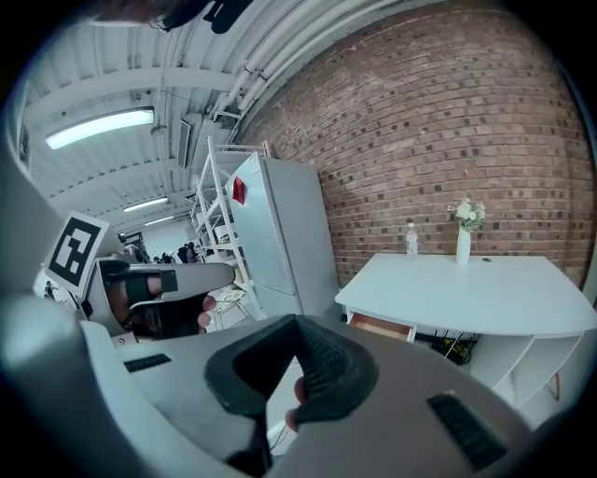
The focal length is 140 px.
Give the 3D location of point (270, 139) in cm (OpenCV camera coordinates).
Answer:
(-29.0, -111.5, 133.2)

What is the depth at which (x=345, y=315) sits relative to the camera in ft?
4.125

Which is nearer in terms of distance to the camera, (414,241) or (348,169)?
(414,241)

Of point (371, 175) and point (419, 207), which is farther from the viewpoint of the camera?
point (371, 175)

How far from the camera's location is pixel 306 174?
0.942 meters

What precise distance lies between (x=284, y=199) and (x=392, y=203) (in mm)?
686

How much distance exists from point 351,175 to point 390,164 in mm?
279

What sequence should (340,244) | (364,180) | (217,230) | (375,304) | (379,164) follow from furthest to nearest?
(217,230)
(340,244)
(364,180)
(379,164)
(375,304)

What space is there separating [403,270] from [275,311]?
0.932 m

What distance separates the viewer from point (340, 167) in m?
0.952

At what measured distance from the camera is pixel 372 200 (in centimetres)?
87.4

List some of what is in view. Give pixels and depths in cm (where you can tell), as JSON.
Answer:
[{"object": "bottle", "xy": [411, 242], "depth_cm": 67.0}, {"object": "strip light", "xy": [98, 126]}, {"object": "red brick wall", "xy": [448, 122]}]

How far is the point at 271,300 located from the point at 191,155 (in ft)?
8.294

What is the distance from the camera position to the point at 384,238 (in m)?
0.888

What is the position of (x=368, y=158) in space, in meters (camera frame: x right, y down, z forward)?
(0.472, -0.552, 0.796)

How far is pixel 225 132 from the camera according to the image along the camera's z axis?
1518 millimetres

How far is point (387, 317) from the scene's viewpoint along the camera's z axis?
0.469m

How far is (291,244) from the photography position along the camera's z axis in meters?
0.820
